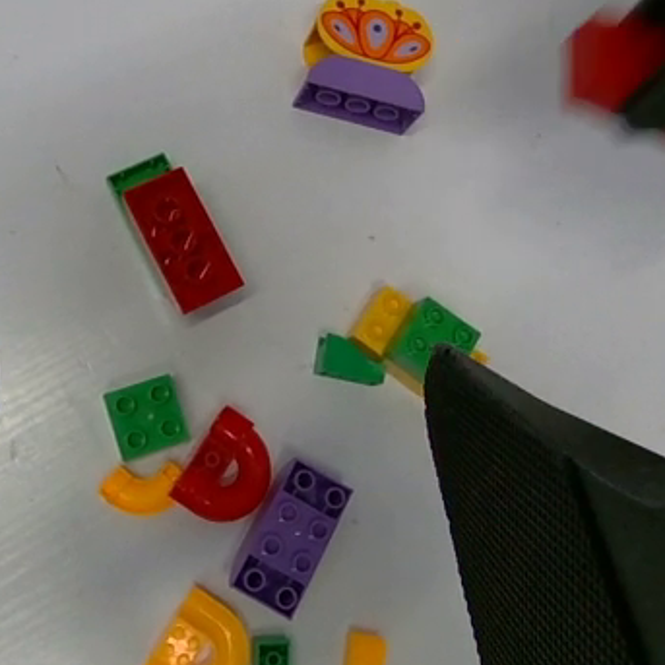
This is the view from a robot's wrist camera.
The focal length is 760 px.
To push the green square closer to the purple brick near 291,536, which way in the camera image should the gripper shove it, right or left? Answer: right
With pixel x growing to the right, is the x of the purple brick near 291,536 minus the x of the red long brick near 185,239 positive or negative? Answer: positive
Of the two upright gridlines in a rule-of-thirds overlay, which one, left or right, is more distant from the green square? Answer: right
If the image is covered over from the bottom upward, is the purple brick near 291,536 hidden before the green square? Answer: yes
